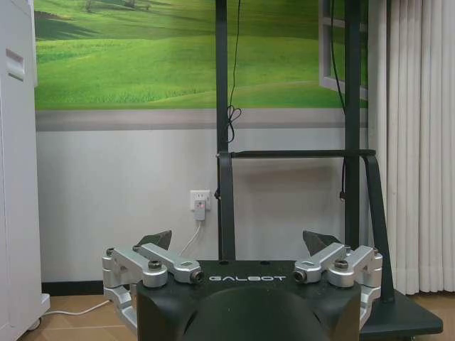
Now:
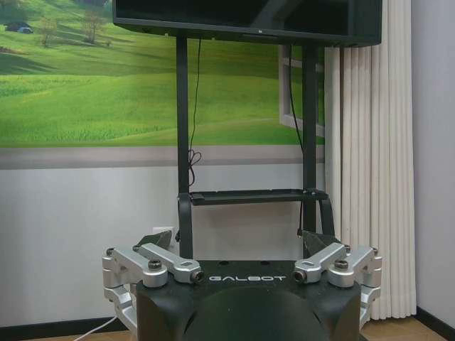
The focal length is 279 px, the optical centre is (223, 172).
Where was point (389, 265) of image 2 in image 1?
[442, 234]
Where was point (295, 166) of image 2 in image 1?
[336, 130]
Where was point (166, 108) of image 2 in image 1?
[204, 70]
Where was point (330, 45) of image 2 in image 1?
out of view
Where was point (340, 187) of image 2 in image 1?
[386, 149]
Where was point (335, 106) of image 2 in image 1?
[381, 63]
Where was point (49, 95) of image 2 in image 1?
[92, 59]
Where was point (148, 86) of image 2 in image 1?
[187, 48]
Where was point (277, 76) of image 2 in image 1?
[317, 36]
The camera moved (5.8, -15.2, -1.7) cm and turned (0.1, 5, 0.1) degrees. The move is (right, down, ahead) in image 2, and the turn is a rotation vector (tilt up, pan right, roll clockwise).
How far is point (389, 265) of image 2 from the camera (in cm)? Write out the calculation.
Same point in image 1: (442, 234)
Lens distortion: small
Without the rotation = (442, 234) rotated by (-0.1, -5, -0.1) degrees = (405, 230)
Disparity in y = 230 - 265 = -35 px
Pixels from centre = 230 - 172 = 58 px
Depth = (focal length * move down - pixels from centre * move ahead) / disparity = (279 * (-15.2) - 58 * (-1.7)) / (-35) = (-4240.8 - (-98.6)) / (-35) = -4142.2 / (-35) = 118.3 cm
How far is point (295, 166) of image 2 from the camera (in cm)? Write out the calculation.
Same point in image 1: (336, 130)
Lens distortion: small
Without the rotation = (336, 130) rotated by (-0.1, -5, -0.1) degrees = (308, 132)
Disparity in y = 132 - 166 = -34 px
Pixels from centre = 132 - 172 = -40 px
Depth = (focal length * move down - pixels from centre * move ahead) / disparity = (279 * (-15.2) - (-40) * (-1.7)) / (-34) = (-4240.8 - 68) / (-34) = -4308.8 / (-34) = 126.7 cm
